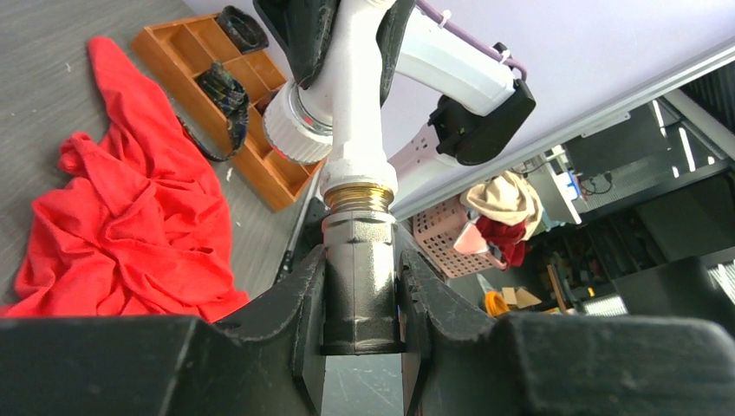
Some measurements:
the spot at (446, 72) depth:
38 centimetres
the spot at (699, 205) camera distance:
370 centimetres
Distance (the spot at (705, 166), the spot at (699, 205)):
39 centimetres
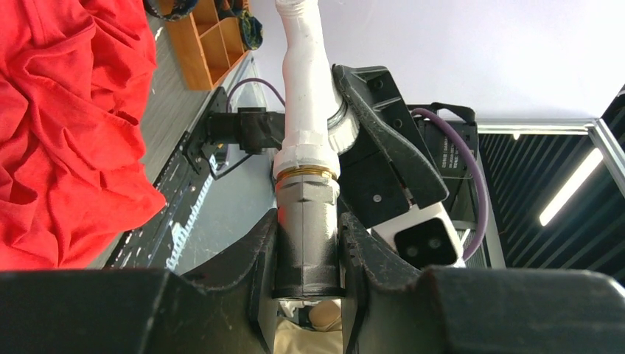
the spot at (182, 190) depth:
56 centimetres
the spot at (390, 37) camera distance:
76 centimetres
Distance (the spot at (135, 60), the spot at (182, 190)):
26 centimetres
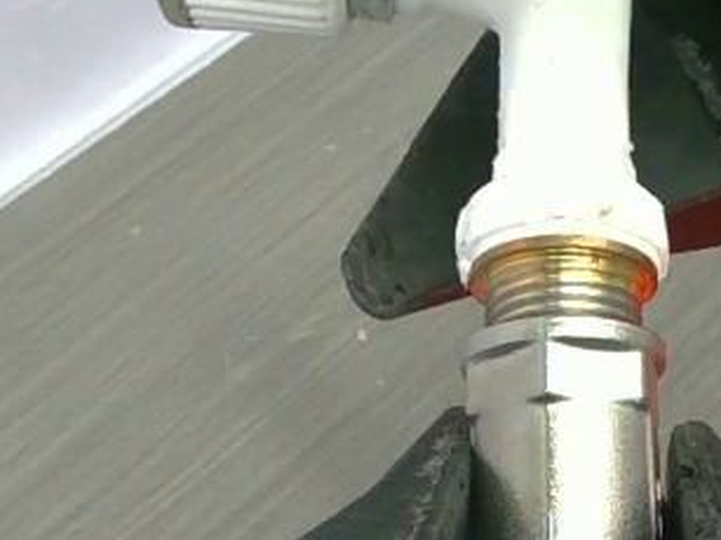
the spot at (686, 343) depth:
44 centimetres
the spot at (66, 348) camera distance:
54 centimetres
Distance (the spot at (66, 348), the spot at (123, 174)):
11 centimetres
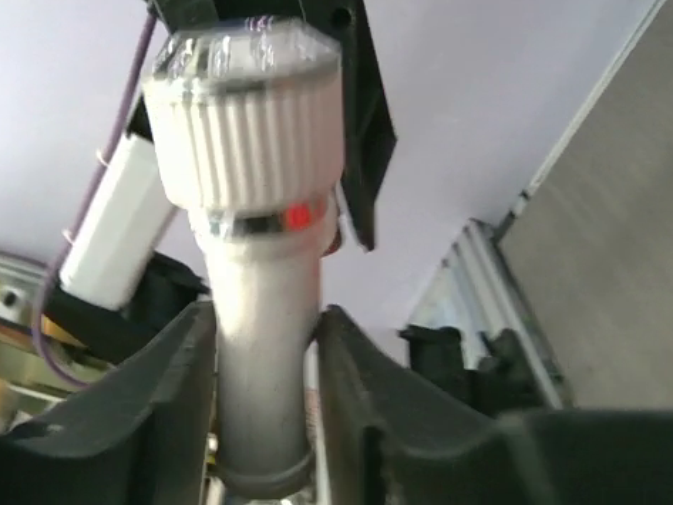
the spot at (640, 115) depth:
61 centimetres
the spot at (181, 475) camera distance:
9 centimetres
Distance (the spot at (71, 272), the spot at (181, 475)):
41 centimetres
